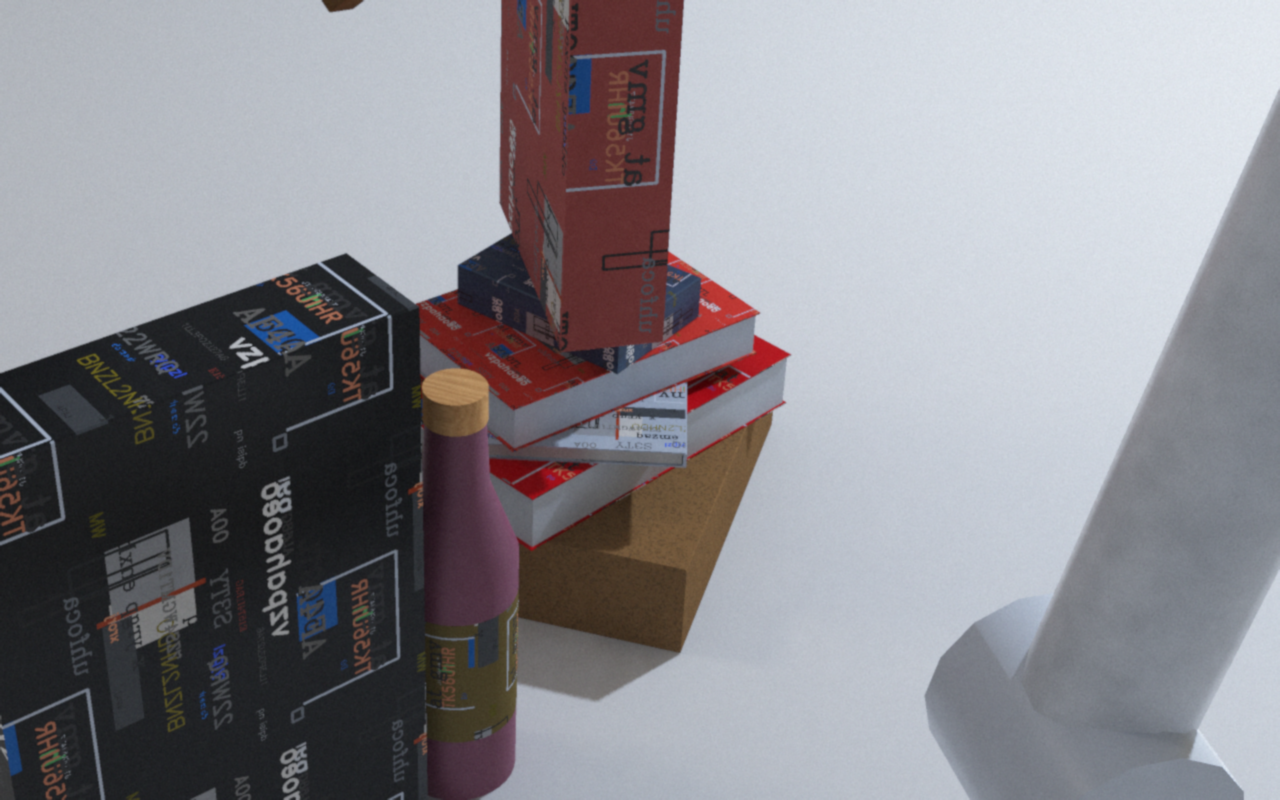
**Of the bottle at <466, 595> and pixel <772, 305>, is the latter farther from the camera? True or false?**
true

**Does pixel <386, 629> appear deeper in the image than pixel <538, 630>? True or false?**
false

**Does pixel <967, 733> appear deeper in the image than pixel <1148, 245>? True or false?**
false

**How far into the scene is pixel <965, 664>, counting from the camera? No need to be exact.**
35 inches

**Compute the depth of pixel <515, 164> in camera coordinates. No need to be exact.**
45 inches

